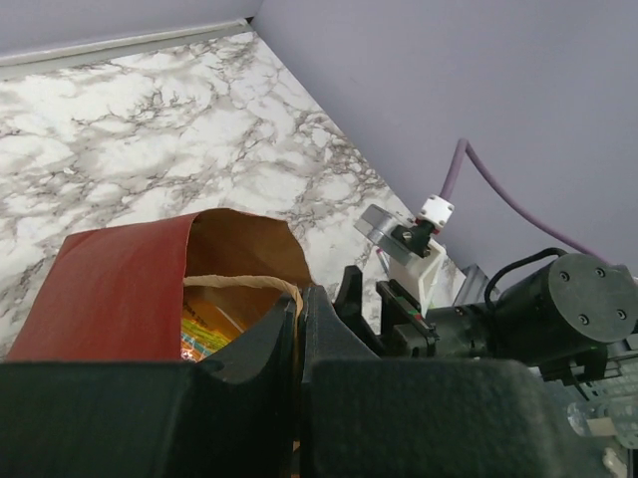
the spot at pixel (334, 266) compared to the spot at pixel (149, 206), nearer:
spot at pixel (149, 206)
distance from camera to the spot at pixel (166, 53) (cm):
65.8
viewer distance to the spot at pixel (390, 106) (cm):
79.7
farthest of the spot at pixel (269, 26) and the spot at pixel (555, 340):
spot at pixel (269, 26)
